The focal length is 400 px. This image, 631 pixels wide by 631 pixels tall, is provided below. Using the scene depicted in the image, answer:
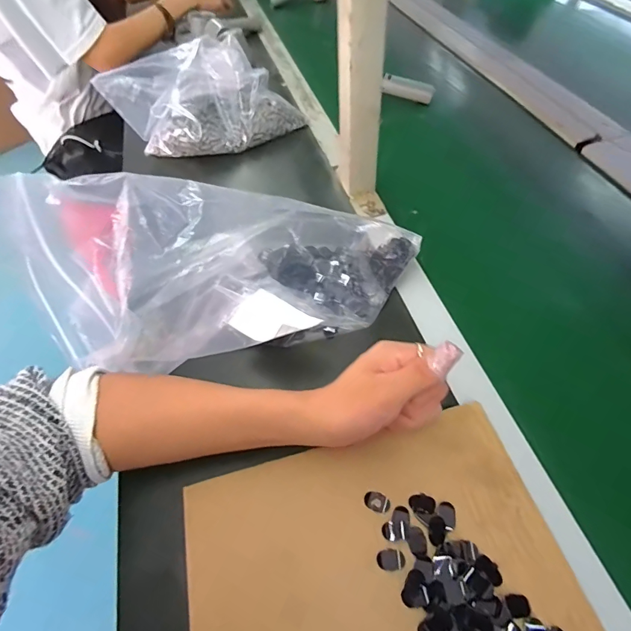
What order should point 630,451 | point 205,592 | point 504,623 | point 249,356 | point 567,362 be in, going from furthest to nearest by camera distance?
point 567,362
point 630,451
point 249,356
point 205,592
point 504,623

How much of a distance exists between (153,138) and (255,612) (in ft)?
2.163

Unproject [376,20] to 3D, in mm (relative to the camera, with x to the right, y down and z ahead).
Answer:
(57, -276, 376)

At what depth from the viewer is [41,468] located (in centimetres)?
27.8

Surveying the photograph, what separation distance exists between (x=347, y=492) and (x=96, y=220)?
0.936 feet

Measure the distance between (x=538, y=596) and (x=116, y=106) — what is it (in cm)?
85.0

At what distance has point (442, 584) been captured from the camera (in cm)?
27.9

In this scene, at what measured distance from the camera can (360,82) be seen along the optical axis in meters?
0.422

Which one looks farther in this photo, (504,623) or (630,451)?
(630,451)

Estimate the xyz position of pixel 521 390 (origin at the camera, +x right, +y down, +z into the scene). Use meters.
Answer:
(0.359, 0.130, 0.701)

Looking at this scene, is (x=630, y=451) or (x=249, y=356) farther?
(x=630, y=451)

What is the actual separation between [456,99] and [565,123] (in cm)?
17.2

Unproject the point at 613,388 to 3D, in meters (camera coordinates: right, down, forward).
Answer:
(0.434, 0.106, 0.587)

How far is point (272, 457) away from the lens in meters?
0.336

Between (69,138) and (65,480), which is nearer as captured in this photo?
(65,480)

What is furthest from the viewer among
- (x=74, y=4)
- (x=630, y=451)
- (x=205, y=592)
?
(x=74, y=4)

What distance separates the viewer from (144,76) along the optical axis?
720mm

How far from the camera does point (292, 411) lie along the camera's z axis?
1.042 ft

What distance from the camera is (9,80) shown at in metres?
0.913

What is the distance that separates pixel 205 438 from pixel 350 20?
1.302ft

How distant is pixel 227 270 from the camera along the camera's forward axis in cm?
43.1

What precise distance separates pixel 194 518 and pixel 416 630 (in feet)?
0.595

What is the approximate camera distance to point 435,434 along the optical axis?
0.336m
